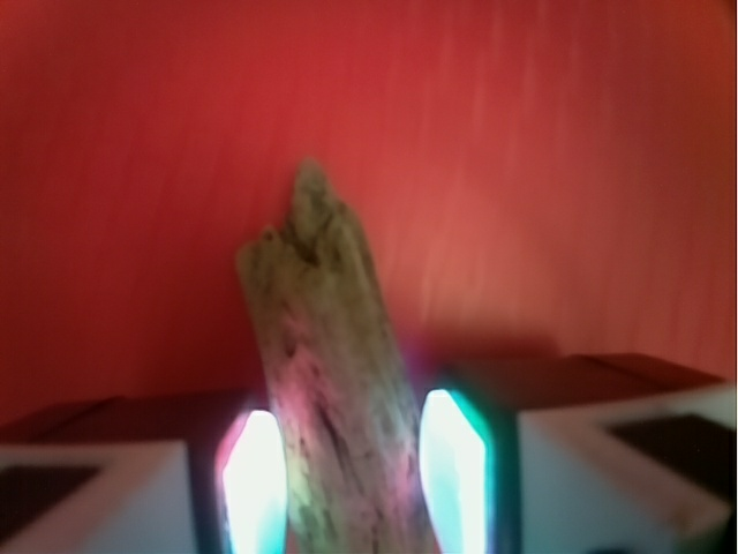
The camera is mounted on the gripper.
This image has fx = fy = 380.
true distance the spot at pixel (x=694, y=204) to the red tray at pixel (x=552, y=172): 0.037 m
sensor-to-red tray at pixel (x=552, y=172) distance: 0.079 m
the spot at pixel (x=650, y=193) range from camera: 0.080 m
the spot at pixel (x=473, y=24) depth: 0.079 m
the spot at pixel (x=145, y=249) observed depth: 0.075 m
